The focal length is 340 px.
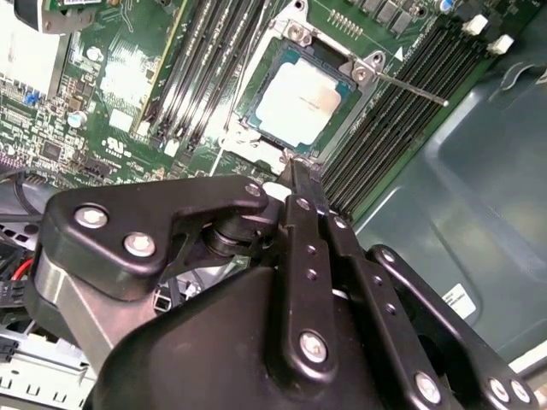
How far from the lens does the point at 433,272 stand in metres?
0.179

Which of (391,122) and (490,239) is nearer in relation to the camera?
(490,239)

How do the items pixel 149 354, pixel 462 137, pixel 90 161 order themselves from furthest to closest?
pixel 90 161, pixel 462 137, pixel 149 354

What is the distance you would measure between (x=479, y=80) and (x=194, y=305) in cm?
22.5

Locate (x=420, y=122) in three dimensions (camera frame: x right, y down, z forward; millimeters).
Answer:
(98, -53, 222)

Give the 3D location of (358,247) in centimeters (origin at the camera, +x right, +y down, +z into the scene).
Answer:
(3.0, 1.5, 11.6)

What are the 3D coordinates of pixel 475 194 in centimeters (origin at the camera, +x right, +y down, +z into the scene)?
(10.8, -0.5, 17.9)

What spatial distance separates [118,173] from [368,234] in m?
0.188

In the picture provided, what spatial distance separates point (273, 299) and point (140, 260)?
3.1 cm

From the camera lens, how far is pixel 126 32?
0.195 m

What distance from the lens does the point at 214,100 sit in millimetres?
214

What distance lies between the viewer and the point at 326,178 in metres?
0.243

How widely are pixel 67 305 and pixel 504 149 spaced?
20.3 centimetres

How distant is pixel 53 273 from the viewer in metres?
0.070

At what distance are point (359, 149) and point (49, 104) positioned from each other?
0.678 feet

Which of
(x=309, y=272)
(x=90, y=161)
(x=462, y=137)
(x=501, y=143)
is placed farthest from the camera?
(x=90, y=161)

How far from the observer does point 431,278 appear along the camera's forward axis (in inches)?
7.02

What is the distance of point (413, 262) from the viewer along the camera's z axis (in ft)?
0.643

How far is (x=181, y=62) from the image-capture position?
7.89 inches

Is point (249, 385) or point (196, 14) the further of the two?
point (196, 14)

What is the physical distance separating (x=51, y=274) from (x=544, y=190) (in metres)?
0.183

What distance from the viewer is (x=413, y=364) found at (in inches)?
2.73

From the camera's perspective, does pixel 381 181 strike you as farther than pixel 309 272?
Yes
